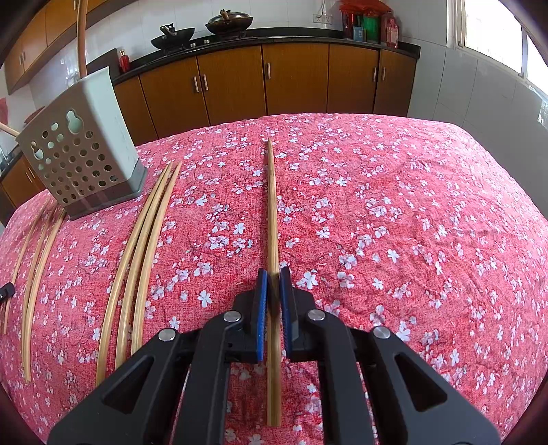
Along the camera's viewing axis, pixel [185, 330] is 111 mm out.
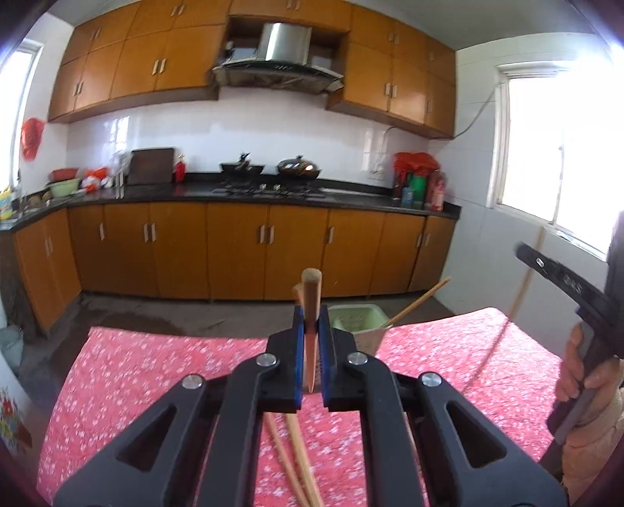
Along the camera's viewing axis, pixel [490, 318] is 643 mm out.
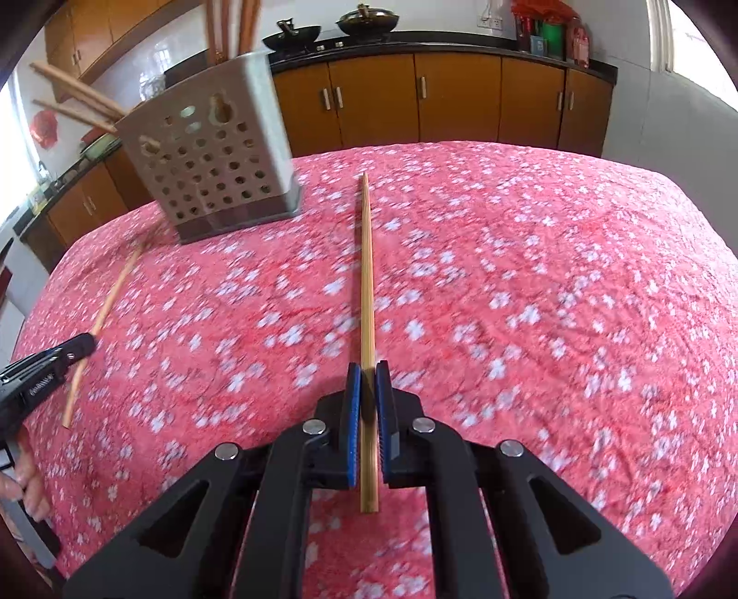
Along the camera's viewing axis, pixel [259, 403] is 130 mm out.
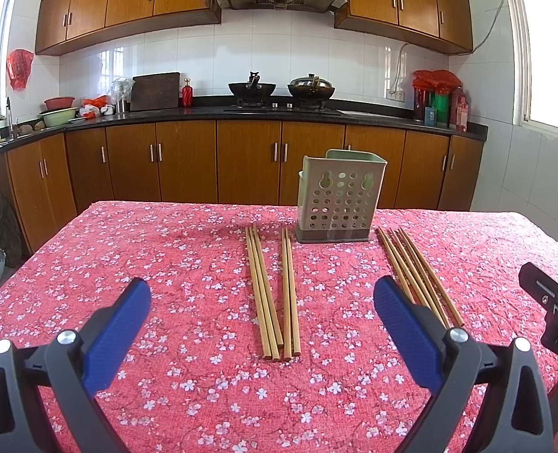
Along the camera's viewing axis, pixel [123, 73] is 1738 mm out.
